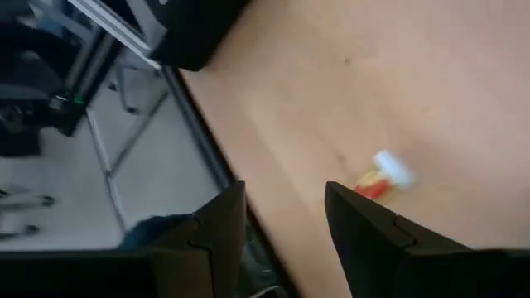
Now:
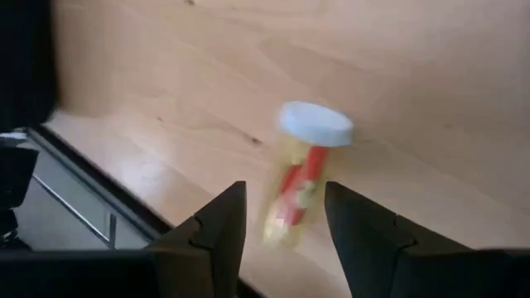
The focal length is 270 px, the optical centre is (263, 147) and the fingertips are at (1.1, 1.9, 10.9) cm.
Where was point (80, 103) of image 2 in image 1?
[222, 73]
